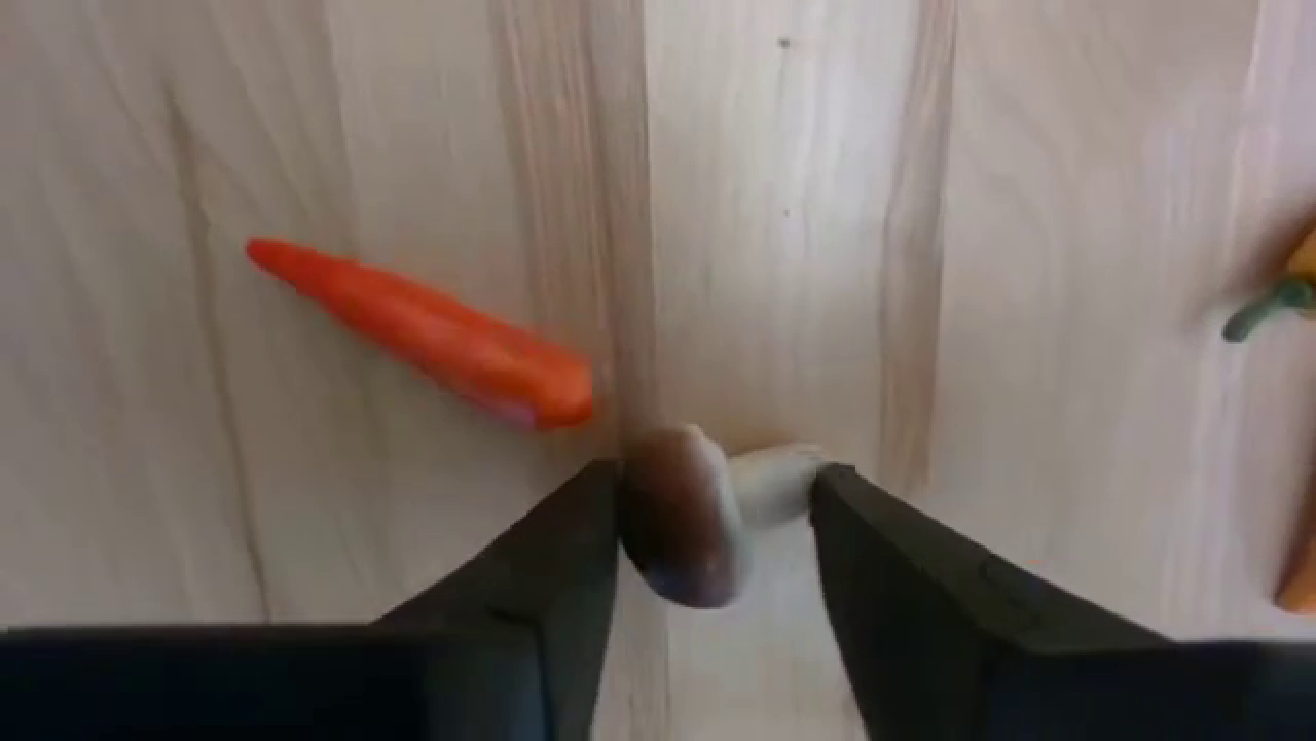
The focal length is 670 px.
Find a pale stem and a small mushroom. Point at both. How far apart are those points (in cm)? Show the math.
Pale stem: pixel (786, 478), depth ≈ 11.0 cm
Small mushroom: pixel (689, 523), depth ≈ 9.9 cm
Difference across the image ≈ 1.7 cm
Depth difference = 11.0 − 9.9 = 1.1 cm
Straight-line distance = √(difference across the image² + depth difference²) = √(1.7² + 1.1²) = 2.0 cm
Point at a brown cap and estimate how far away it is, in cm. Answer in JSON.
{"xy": [654, 505], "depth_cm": 10.0}
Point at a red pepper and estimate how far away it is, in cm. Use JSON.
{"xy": [422, 332], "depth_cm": 9.9}
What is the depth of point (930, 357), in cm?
11.1
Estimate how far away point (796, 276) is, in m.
0.107
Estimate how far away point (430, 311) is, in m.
0.100
